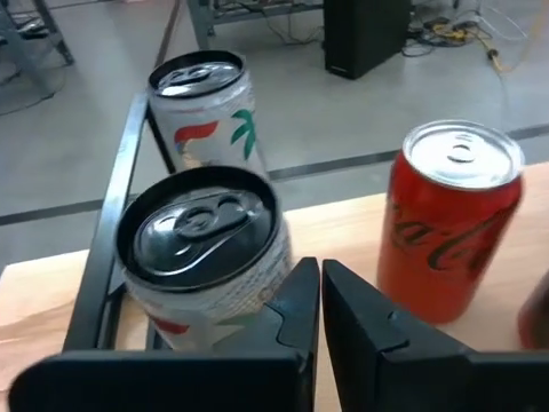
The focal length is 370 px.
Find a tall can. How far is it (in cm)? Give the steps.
Pixel: (454, 195)
Opposite edges: (387, 191), (497, 242)
Size in pixels = sqrt((497 - 387)^2 + (242 - 191)^2) = 121 px
True size: about 5.9 cm
Distance = focal length * true size / size in pixels = 370 * 5.9 / 121 = 18.0 cm
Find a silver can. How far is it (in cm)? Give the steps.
Pixel: (203, 97)
Opposite edges: (158, 125), (254, 109)
Size in pixels = sqrt((254 - 158)^2 + (125 - 109)^2) = 97 px
True size: about 5.2 cm
Distance = focal length * true size / size in pixels = 370 * 5.2 / 97 = 19.8 cm
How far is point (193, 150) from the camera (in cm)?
20.0
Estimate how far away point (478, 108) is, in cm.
197.7
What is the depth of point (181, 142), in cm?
19.9
